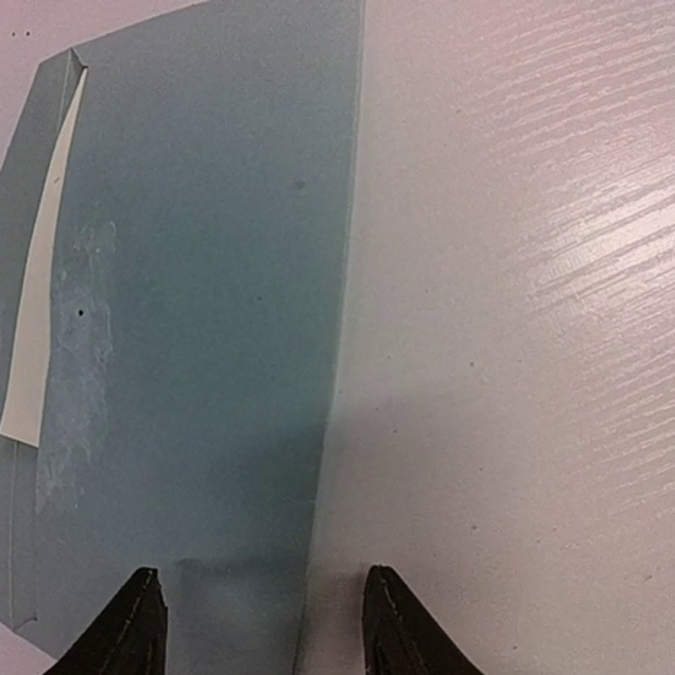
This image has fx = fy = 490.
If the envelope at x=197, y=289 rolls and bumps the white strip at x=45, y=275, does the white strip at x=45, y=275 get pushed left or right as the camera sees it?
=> left
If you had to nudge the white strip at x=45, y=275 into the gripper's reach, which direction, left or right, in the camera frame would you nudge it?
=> right
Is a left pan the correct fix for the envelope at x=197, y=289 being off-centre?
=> yes
